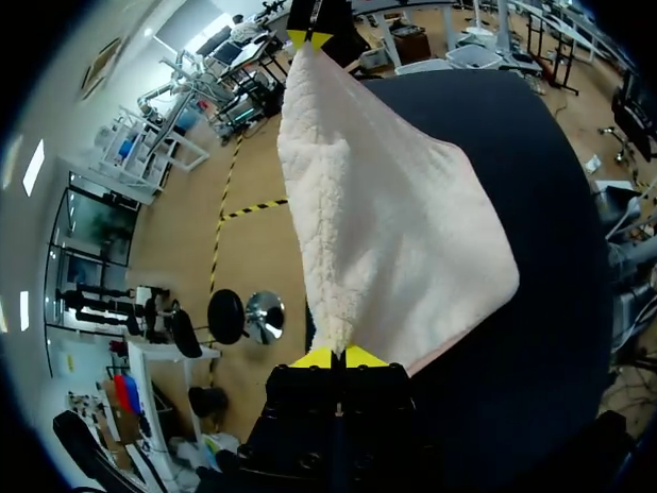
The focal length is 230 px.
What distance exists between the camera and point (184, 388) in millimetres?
1507

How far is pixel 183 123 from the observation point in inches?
113.72

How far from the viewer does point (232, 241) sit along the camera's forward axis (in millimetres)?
1647

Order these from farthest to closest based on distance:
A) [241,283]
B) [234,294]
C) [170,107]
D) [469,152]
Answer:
[170,107] → [241,283] → [234,294] → [469,152]

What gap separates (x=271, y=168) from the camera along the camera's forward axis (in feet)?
5.479

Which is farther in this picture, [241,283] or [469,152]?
[241,283]

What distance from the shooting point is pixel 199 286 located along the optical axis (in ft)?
5.652

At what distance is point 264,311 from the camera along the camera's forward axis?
1.295 meters

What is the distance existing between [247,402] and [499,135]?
6.061 ft

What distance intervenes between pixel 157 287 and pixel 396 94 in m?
2.937

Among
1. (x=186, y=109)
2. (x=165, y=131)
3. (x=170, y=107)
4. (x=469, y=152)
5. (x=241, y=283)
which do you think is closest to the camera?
(x=469, y=152)

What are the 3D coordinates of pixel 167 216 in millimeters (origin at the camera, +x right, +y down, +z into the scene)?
(-2116, -423, 2395)

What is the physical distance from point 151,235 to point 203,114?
1.932m

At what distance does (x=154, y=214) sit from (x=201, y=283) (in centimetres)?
201.7

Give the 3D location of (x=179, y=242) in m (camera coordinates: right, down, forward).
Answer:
(-1.626, -0.059, 2.066)

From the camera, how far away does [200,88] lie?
1.663 m

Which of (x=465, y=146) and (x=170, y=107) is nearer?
(x=465, y=146)

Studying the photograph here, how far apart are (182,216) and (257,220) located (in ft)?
4.307

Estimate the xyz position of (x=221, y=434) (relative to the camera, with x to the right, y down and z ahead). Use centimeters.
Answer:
(-90.5, 152.9, 121.1)

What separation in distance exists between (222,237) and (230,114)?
1.289m

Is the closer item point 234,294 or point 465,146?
point 465,146

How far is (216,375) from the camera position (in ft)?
4.582

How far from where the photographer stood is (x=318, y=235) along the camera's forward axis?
0.129 meters
